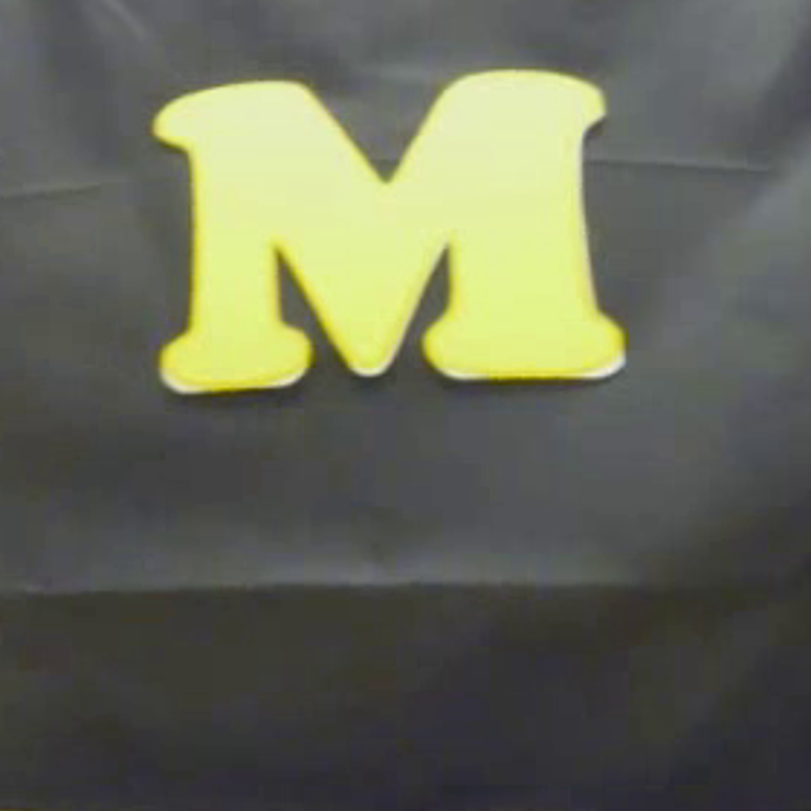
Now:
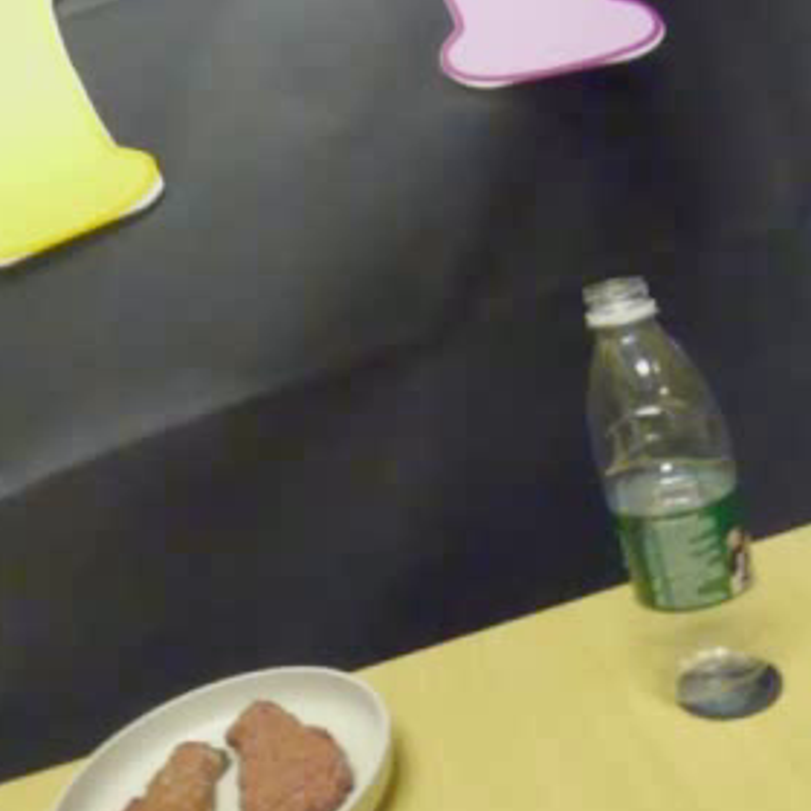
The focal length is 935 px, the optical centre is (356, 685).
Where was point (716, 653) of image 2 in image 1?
out of view
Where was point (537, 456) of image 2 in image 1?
[800, 707]
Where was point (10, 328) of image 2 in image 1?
[435, 433]
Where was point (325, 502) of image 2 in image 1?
[642, 684]
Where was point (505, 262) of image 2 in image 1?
out of view
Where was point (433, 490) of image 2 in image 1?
[727, 702]
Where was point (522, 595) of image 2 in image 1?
[752, 805]
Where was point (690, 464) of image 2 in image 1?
out of view
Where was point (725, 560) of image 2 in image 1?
out of view
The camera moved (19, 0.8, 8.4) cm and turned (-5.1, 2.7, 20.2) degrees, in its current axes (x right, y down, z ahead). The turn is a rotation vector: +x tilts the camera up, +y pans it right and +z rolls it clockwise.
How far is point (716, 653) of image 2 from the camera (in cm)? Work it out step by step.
Match in image 1: out of view, so can't triangulate
Depth by eye ≈ 41.8 cm
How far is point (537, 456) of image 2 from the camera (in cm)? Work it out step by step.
Match in image 1: (800, 707)
Lens distortion: too large to triangulate
Depth by eye ≈ 63.3 cm
